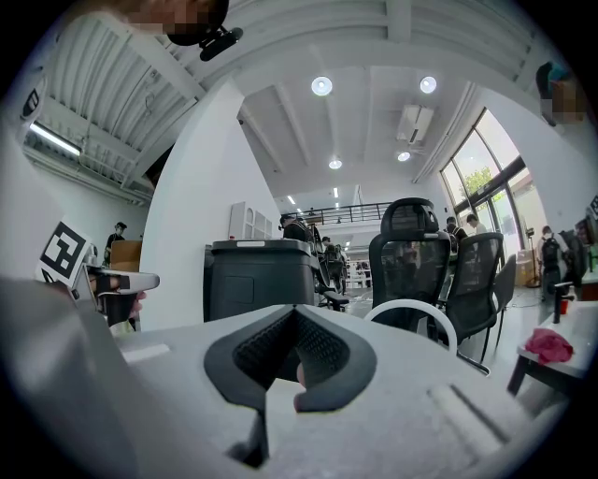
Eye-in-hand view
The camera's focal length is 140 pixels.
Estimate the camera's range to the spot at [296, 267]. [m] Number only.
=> 0.65
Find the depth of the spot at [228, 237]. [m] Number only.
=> 1.84
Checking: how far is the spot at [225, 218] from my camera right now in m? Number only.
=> 1.84
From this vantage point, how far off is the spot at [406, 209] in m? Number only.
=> 0.52
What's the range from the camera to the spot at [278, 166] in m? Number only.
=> 5.79
